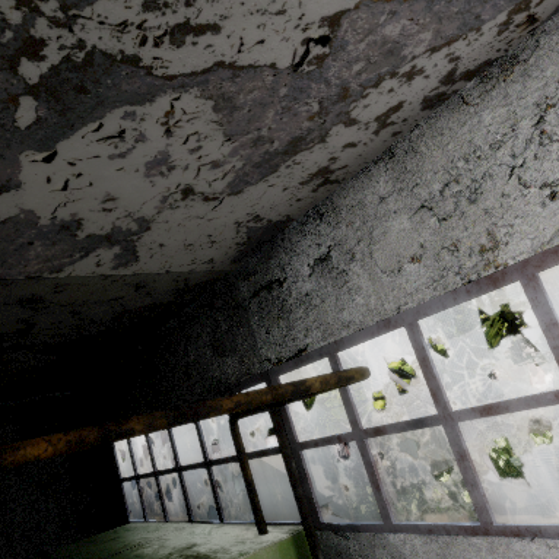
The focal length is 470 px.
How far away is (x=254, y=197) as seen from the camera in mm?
5820

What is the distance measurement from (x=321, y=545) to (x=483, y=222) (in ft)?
16.2

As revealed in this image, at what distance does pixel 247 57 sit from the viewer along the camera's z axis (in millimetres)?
3679

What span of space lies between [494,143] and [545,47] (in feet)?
2.66

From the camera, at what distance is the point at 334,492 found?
61.0 feet

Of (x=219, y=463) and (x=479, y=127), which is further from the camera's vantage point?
(x=219, y=463)

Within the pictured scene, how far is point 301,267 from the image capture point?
6873 millimetres

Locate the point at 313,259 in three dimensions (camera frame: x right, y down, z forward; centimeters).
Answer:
(41, -25, 670)

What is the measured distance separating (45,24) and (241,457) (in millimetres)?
5015

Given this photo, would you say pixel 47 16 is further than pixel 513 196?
No

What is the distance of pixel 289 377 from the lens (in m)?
23.0

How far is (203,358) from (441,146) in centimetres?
553

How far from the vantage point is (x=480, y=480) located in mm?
5185

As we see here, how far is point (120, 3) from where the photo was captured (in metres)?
2.87

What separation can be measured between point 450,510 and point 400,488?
4.31 m

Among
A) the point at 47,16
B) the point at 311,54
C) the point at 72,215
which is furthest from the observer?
the point at 72,215

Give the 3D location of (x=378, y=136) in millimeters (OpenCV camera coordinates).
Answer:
(1013, -1519, 5495)

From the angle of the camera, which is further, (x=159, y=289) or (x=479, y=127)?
(x=159, y=289)

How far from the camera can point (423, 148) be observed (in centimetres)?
549

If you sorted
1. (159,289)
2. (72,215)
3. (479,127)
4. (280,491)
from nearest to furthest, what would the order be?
(72,215) < (479,127) < (159,289) < (280,491)

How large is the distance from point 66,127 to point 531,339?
25.6 ft

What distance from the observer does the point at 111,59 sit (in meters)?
3.20

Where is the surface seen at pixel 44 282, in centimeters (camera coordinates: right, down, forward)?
(-323, 4, 599)
